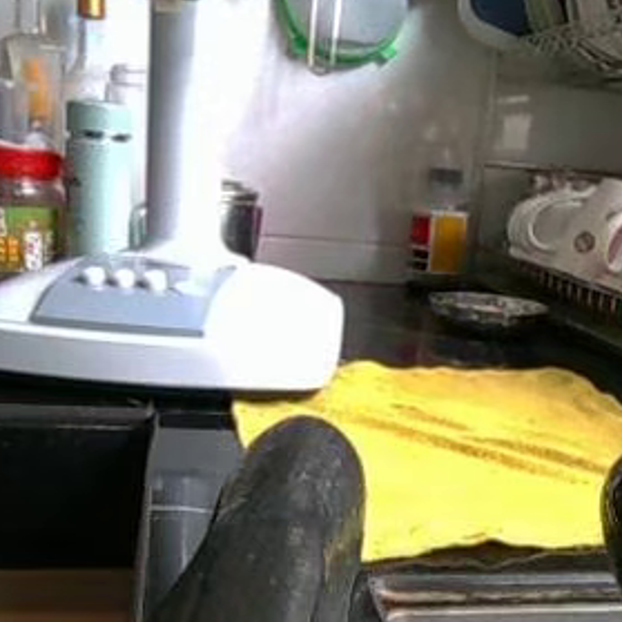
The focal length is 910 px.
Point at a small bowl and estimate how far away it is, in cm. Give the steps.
Position in the image: (484, 315)
Edge pixels: (435, 314), (545, 314)
Size in the image = 545 - 435 = 110 px
Physical size ~ 9.3 cm
Depth = focal length * physical size / size in the image = 910 * 9.3 / 110 = 76.9 cm
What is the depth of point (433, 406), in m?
0.54
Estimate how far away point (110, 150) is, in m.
0.75
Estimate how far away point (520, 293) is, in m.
0.86
